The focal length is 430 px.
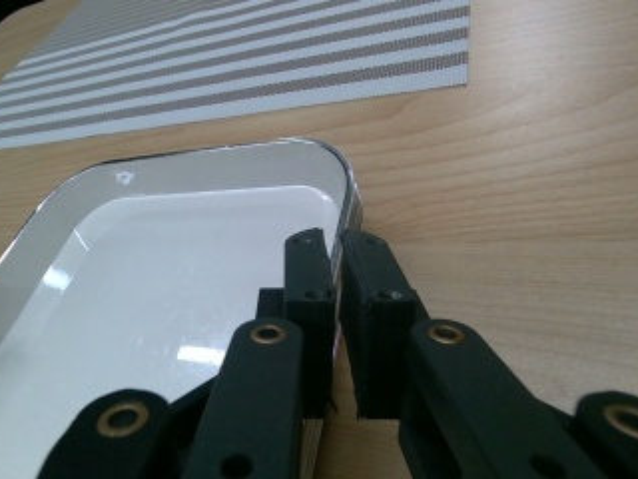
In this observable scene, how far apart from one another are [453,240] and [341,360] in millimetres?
61

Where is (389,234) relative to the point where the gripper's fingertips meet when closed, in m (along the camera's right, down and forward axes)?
(0.023, -0.008, 0.050)

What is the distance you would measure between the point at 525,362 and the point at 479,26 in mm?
176

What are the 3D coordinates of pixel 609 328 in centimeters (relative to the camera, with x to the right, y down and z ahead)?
(7.9, 2.4, 12.2)

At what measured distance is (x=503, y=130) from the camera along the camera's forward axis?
0.579 feet

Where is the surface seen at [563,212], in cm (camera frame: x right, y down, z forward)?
(8.1, -0.9, 14.7)

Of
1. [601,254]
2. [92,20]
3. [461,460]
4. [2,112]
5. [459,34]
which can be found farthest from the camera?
[92,20]

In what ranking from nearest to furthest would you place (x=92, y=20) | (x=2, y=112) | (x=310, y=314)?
(x=310, y=314)
(x=2, y=112)
(x=92, y=20)

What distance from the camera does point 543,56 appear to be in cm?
19.6

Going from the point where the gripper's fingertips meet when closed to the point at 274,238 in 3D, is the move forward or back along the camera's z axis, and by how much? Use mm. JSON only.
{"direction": "forward", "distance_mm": 58}

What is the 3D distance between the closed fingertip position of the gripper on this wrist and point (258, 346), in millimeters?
50

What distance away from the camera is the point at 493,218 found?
154 millimetres

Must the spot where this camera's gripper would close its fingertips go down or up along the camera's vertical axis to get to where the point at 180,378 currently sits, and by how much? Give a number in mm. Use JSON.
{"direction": "down", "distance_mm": 38}

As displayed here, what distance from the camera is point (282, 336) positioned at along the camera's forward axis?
0.069m

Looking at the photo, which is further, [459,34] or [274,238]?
[459,34]

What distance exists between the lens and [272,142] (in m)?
0.167

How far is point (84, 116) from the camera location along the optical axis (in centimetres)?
30.9

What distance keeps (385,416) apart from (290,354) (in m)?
0.026

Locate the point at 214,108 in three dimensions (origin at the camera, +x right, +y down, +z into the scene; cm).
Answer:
(-6.3, -7.8, 25.7)

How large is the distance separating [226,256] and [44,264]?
90 mm

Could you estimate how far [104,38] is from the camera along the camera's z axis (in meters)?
0.402

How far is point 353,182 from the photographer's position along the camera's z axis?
133 millimetres

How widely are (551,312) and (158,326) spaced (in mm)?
132

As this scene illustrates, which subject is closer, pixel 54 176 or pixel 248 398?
pixel 248 398

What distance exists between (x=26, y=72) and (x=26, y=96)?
0.063 meters

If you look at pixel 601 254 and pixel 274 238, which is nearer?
pixel 601 254

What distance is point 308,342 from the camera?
0.247ft
